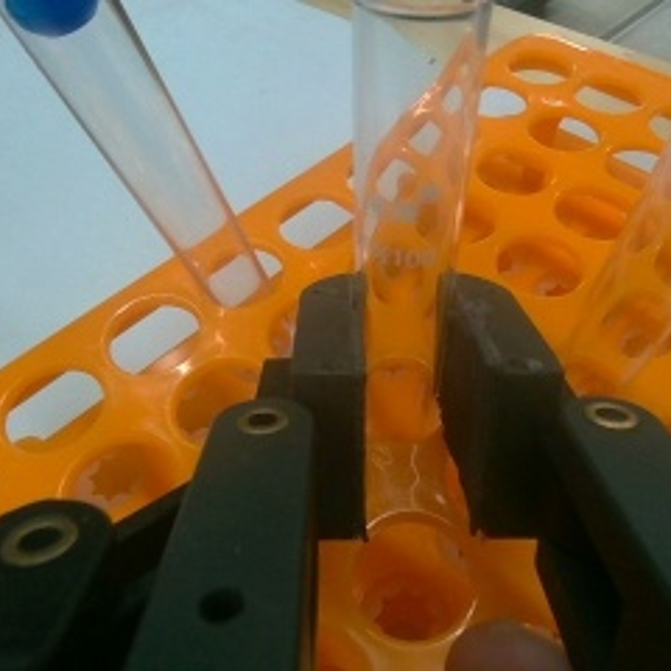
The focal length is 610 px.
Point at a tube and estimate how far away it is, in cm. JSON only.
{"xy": [76, 34], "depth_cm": 7.8}
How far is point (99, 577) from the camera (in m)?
0.056
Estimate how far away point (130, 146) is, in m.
0.094
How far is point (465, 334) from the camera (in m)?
0.085
